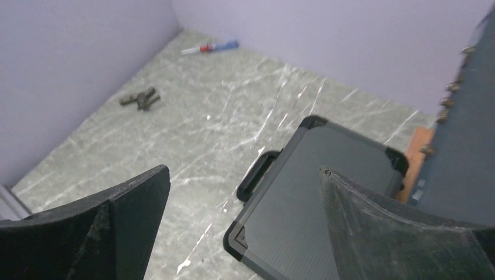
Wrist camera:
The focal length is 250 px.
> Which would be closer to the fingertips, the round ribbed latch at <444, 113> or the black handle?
The round ribbed latch.
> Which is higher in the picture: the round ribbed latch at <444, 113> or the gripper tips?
The round ribbed latch at <444, 113>.
